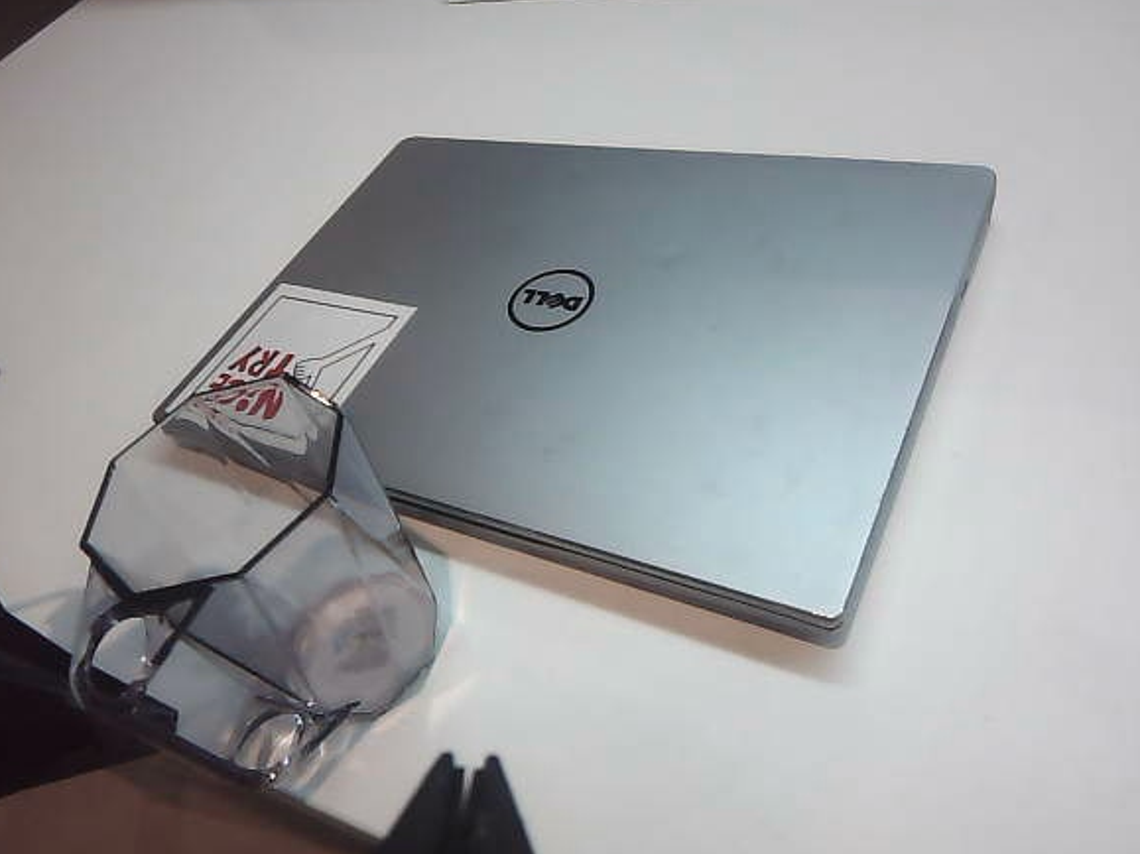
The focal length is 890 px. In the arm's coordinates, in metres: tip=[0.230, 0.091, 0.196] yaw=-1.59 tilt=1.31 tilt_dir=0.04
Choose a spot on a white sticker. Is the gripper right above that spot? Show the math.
White sticker: pixel (300, 361)
Spot straight below the gripper: below the image
Gap right in the image ≈ -0.155 m
Gap up in the image ≈ 0.275 m
Image right, in the arm's axes = (cos(yaw), sin(yaw)) = (cos(-1.59), sin(-1.59)) = (-0.019, -1.000)
Image up, in the arm's axes = (-sin(yaw), cos(yaw)) = (1.000, -0.019)
Move = gap right * image right + gap up * image up = -0.155 * (-0.019, -1.000) + 0.275 * (1.000, -0.019) = (0.278, 0.150) m
Target = tip + move = (0.230, 0.091) + (0.278, 0.150) = (0.508, 0.241) m
Distance to move = sqrt(0.278^2 + 0.150^2) = 0.316 m
Lined up (within 0.02 m)? 0.316 >= 0.02, so no
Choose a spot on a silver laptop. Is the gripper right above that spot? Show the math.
Silver laptop: pixel (684, 347)
Spot straight below the gripper: below the image
Gap right in the image ≈ 0.022 m
Gap up in the image ≈ 0.236 m
Image right, in the arm's axes = (cos(yaw), sin(yaw)) = (cos(-1.59), sin(-1.59)) = (-0.019, -1.000)
Image up, in the arm's axes = (-sin(yaw), cos(yaw)) = (1.000, -0.019)
Move = gap right * image right + gap up * image up = 0.022 * (-0.019, -1.000) + 0.236 * (1.000, -0.019) = (0.236, -0.026) m
Target = tip + move = (0.230, 0.091) + (0.236, -0.026) = (0.466, 0.065) m
Distance to move = sqrt(0.236^2 + (-0.026)^2) = 0.237 m
Lined up (within 0.02 m)? 0.237 >= 0.02, so no
